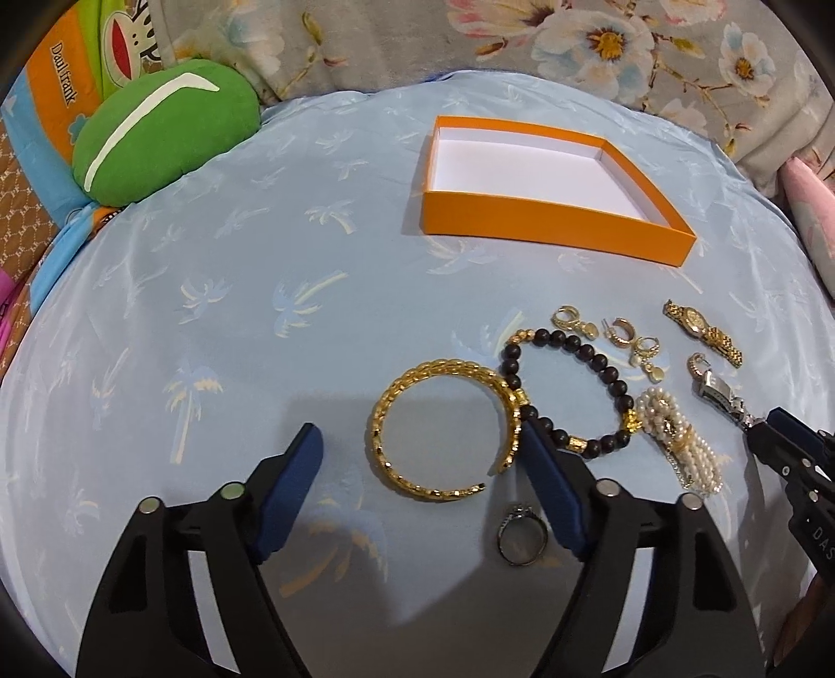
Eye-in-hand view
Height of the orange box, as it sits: 0.03 meters.
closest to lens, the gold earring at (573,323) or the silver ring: The silver ring.
